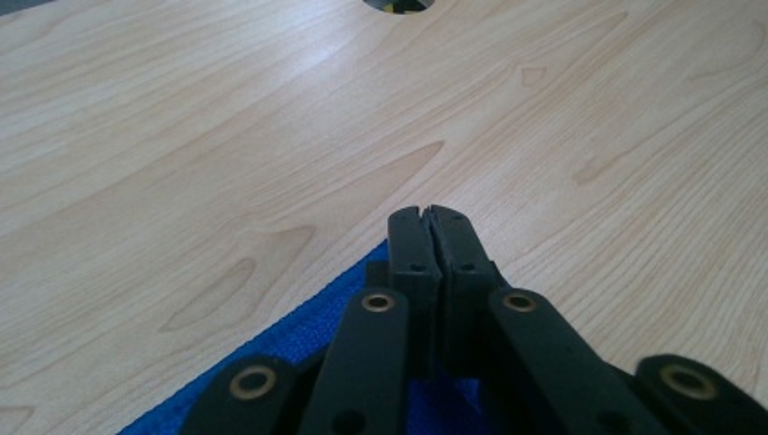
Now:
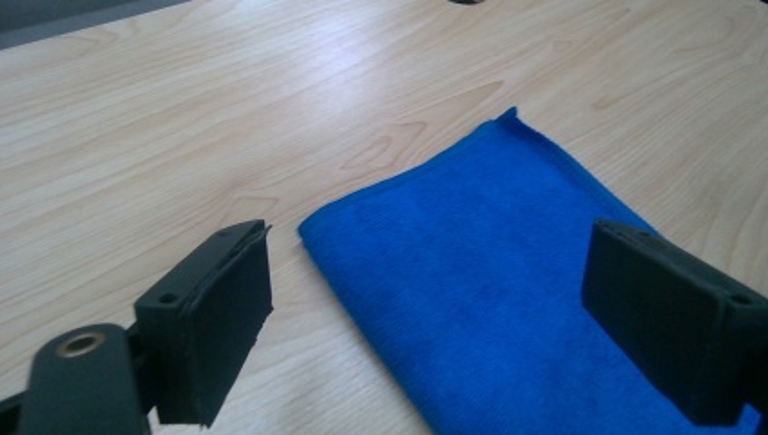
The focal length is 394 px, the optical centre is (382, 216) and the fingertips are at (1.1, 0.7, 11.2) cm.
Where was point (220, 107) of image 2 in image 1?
out of view
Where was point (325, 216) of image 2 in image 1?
out of view
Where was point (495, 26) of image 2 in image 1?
[440, 47]
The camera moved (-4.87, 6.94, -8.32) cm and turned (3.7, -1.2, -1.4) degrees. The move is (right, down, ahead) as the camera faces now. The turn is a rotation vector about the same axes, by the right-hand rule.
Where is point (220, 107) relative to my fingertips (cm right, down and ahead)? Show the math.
Match in image 1: out of view, so can't triangulate
Estimated depth ≈ 22.6 cm
Right of the camera = (x − centre x) × depth / focal length = (220 − 382) × 22.6 / 394 = -9.3 cm
Down from the camera = (y − centre y) × depth / focal length = (107 − 216) × 22.6 / 394 = -6.3 cm
Offset = (right, down, depth) − fingertips = (-9.3, -6.3, 22.6) − (1.1, 0.7, 11.2) = (-10.4, -7.0, 11.4) cm
Would the fingertips close on that exact spot? no
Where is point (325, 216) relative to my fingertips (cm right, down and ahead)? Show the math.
Match in image 1: out of view, so can't triangulate
Estimated depth ≈ 18.1 cm
Right of the camera = (x − centre x) × depth / focal length = (325 − 382) × 18.1 / 394 = -2.6 cm
Down from the camera = (y − centre y) × depth / focal length = (216 − 216) × 18.1 / 394 = 0.0 cm
Offset = (right, down, depth) − fingertips = (-2.6, 0.0, 18.1) − (1.1, 0.7, 11.2) = (-3.7, -0.7, 6.9) cm
Would the fingertips close on that exact spot? no
